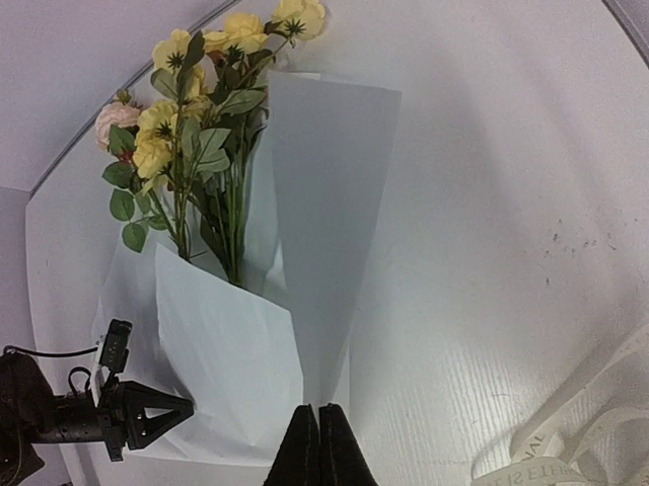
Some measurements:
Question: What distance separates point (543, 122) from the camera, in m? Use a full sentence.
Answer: The estimated depth of point (543, 122) from the camera is 0.227 m.

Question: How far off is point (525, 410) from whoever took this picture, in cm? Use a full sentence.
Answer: Along the camera's viewing axis, point (525, 410) is 21.8 cm out.

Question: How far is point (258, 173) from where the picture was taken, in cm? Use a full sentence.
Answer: Point (258, 173) appears at a camera distance of 33.8 cm.

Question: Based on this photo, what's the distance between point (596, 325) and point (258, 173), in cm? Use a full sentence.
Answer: Point (596, 325) and point (258, 173) are 33.0 cm apart.

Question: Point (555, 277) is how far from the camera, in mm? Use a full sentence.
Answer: From the lens, point (555, 277) is about 219 mm away.

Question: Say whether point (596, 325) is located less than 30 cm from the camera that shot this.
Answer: yes

